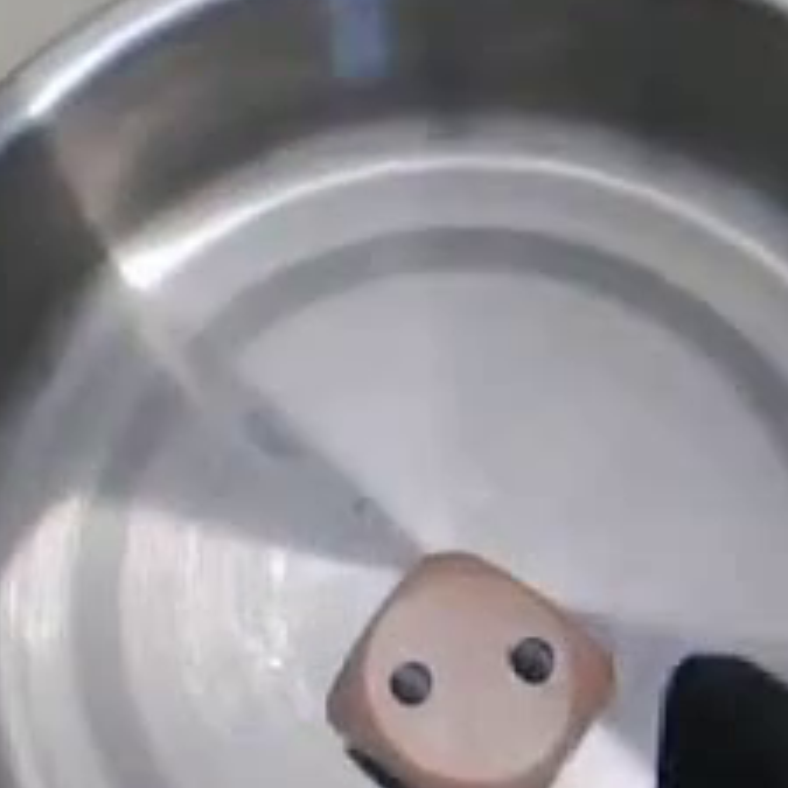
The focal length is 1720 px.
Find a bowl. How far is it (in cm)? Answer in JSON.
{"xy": [569, 243], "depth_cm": 26.4}
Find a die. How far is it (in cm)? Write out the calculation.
Position in the image: (467, 688)
Edges: (364, 629), (562, 761)
Apparent size = √((562 − 364)² + (761 − 629)²) = 238 px
True size ≈ 2.9 cm
Distance = focal length × true size ÷ apparent size = 1720 × 2.9 ÷ 238 = 21.0 cm
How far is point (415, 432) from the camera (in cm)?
25.8
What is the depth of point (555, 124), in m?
0.263
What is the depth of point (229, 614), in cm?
25.1
